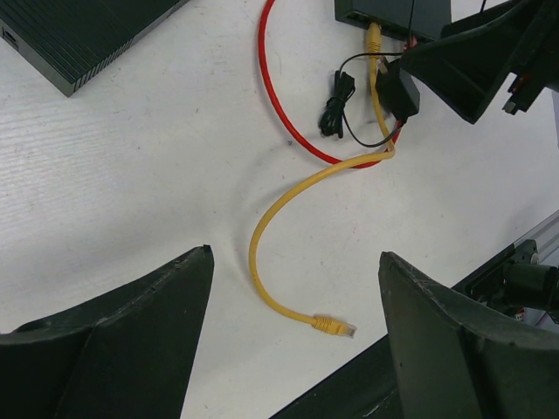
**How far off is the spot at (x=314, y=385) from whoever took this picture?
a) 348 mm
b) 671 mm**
a

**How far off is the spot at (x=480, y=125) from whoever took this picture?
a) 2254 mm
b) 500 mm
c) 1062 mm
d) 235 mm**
b

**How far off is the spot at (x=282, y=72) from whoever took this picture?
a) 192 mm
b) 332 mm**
b

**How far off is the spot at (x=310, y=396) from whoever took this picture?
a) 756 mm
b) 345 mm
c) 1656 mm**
b

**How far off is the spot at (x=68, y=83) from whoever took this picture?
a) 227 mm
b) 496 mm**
a

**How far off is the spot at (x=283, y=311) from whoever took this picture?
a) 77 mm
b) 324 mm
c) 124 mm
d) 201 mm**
b

